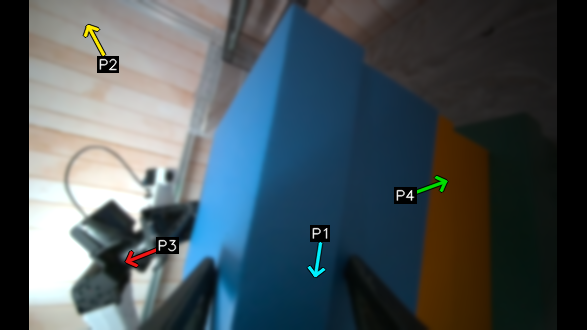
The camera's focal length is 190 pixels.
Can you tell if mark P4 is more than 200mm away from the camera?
No

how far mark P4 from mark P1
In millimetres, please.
140

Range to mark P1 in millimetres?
73

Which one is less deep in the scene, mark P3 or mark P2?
mark P3

